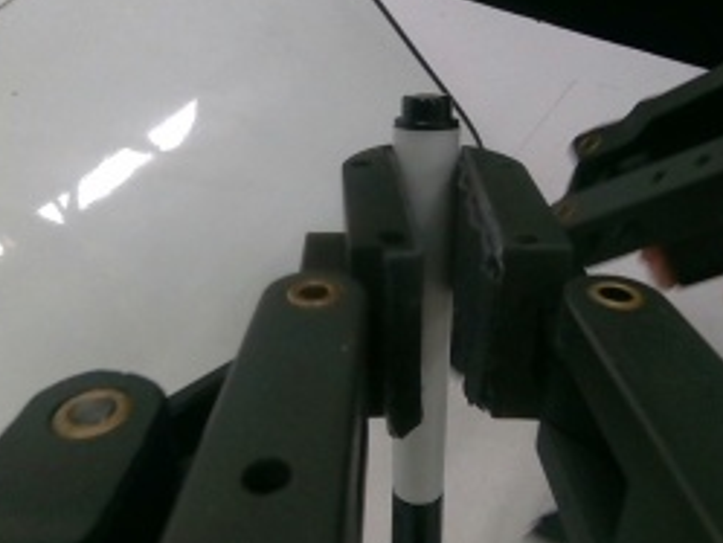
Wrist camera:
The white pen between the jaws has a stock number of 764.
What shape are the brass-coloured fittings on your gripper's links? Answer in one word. Round
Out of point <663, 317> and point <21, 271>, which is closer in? point <663, 317>
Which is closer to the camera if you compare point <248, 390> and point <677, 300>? point <248, 390>
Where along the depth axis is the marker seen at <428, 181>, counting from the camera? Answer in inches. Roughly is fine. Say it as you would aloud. four inches
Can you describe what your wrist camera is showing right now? A white marker-like pen with black ends stands upright between my two dark gripper jaws. Behind it is a glossy white surface with bright reflections on the left and a thin dark cable near the top. Part of another dark mechanical arm or gripper is visible on the right.
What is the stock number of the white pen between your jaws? Stock number 764
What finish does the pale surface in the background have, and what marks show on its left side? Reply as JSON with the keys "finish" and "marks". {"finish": "glossy", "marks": "bright white reflections"}
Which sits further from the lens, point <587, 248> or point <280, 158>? point <280, 158>
